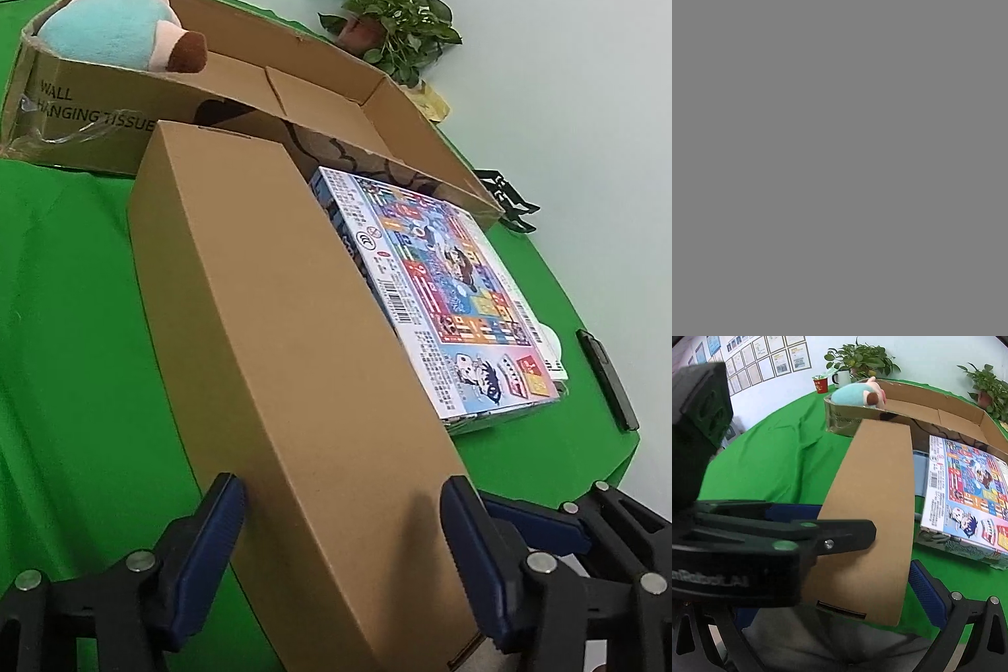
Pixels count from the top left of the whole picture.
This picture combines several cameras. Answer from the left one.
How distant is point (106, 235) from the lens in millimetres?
190

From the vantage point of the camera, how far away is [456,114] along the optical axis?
941mm

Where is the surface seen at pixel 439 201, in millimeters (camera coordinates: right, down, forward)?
(86, -113, 321)

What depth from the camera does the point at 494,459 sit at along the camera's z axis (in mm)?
270

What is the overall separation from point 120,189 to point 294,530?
0.22 metres

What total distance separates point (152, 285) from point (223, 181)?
58 millimetres

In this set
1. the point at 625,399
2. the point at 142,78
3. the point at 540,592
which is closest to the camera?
the point at 540,592

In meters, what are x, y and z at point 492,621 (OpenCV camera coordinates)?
(0.031, 0.055, 0.060)

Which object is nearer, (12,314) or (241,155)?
(12,314)

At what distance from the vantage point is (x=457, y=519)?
0.311ft

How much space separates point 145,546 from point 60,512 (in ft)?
0.11

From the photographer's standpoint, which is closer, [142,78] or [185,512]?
[185,512]

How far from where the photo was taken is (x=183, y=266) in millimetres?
150

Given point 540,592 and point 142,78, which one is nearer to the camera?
point 540,592

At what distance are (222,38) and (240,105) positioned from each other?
0.36m

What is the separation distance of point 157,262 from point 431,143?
0.42m

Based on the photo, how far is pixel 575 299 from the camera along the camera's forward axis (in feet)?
2.28

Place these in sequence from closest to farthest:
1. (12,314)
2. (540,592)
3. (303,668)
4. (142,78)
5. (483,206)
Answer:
(540,592) → (303,668) → (12,314) → (142,78) → (483,206)

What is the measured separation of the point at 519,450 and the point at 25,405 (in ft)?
1.08

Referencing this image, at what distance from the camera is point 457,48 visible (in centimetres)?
92.9

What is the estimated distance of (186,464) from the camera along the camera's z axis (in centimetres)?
15.1

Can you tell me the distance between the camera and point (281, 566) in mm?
111

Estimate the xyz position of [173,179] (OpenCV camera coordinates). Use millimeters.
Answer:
(-71, -71, 160)
